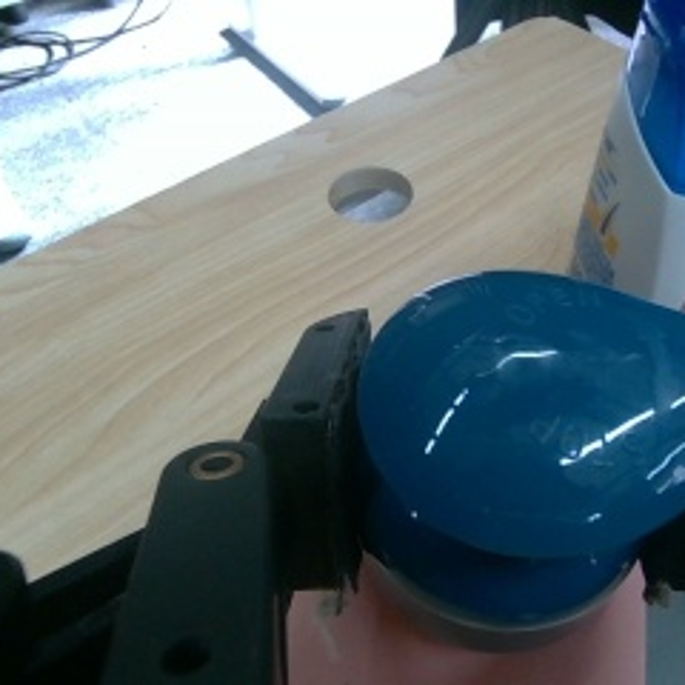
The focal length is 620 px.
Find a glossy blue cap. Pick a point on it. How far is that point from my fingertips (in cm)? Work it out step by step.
Where the fingertips would meet: pixel (481, 384), depth ≈ 11.4 cm
Glossy blue cap: pixel (569, 406), depth ≈ 7.0 cm
Ahead = object depth − fingertip depth = 7.0 − 11.4 = -4.4 cm
Right of the fingertips ≈ 0.6 cm
Down from the fingertips ≈ 0.0 cm
Distance = √(ahead² + right² + down²) = √((-4.4)² + 0.6² + 0.0²) = 4.4 cm
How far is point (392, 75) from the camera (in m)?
1.493
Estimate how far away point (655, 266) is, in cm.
18.6
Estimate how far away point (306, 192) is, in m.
0.369
